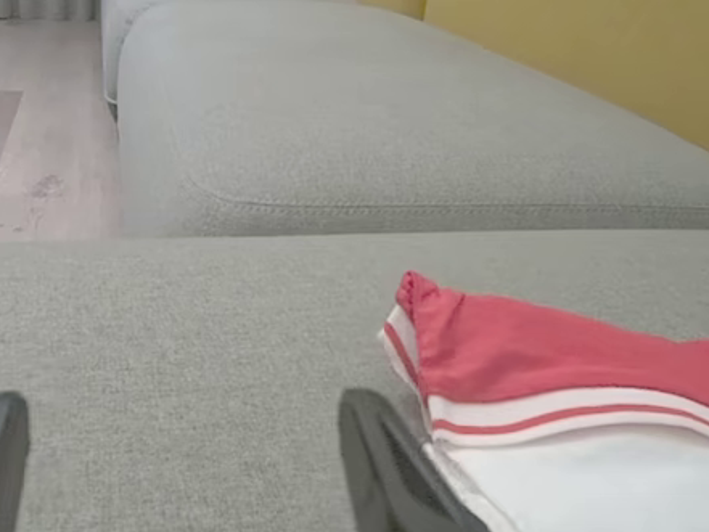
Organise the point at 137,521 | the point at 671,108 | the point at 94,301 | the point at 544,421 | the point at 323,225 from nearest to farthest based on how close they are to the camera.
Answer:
the point at 137,521 → the point at 544,421 → the point at 94,301 → the point at 323,225 → the point at 671,108

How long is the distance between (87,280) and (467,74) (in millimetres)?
703

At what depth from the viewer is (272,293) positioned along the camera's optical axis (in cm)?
36.4

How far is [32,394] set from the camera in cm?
26.3

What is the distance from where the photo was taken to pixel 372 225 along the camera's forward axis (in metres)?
0.65

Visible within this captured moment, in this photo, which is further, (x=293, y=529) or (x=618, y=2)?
(x=618, y=2)

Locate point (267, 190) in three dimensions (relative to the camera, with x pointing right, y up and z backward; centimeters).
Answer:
(-7.0, 6.0, -63.4)

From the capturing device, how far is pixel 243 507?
0.752 feet

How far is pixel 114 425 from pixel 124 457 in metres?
0.02

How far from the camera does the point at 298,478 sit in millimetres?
245

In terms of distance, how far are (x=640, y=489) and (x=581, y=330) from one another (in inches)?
2.66

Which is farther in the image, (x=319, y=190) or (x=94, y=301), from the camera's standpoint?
(x=319, y=190)

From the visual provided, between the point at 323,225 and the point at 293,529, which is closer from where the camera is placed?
the point at 293,529

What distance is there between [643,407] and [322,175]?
43.1 centimetres

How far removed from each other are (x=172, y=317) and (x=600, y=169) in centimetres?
50.7

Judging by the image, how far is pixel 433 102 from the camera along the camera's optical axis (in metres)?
0.83

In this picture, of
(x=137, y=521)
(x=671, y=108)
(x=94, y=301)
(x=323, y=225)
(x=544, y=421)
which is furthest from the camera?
(x=671, y=108)

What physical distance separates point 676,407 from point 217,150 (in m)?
0.51

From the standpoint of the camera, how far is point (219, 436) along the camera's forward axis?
0.844 ft

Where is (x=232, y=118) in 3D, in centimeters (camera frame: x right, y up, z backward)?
(-11.7, 14.1, -76.2)

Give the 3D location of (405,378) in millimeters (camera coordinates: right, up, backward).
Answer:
(17, -40, -282)

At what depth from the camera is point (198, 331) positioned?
321 millimetres

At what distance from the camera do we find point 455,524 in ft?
0.27
